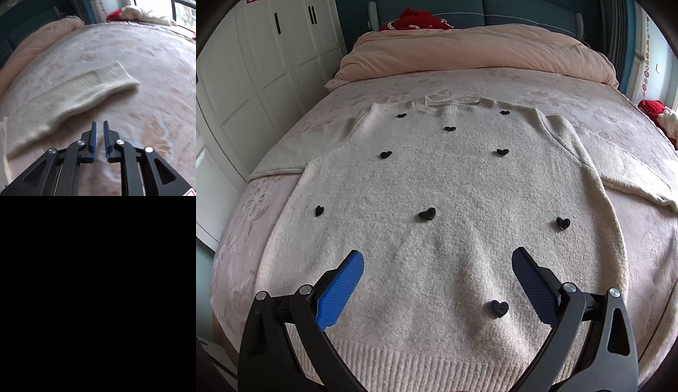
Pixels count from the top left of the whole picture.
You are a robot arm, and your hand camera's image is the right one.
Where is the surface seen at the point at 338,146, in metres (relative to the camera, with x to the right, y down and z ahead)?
(-0.202, -0.103, 0.336)

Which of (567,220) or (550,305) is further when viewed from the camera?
(567,220)

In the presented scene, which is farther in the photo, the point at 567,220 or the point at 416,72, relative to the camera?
the point at 416,72

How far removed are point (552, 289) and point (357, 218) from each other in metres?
0.21

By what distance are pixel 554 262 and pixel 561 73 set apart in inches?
40.39

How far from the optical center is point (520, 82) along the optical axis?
51.0 cm

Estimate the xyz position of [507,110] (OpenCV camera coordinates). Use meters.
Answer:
(0.156, -0.188, 0.355)

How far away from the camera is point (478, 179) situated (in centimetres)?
23.7

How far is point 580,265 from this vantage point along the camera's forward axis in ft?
0.48

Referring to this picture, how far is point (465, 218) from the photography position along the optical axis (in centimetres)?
20.1

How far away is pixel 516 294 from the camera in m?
0.14

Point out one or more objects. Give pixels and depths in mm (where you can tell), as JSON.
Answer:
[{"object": "pink patterned bedspread", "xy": [602, 99]}, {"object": "cream knit sweater", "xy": [437, 187], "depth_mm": 235}, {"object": "folded pink duvet", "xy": [467, 50], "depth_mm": 593}]

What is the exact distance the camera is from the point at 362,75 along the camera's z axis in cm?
66.4

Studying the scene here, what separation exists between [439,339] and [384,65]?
2.896ft

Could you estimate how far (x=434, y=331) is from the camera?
131mm

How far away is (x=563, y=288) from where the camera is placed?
0.200 ft

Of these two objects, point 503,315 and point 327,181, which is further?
point 327,181

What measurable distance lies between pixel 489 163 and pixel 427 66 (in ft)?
2.09
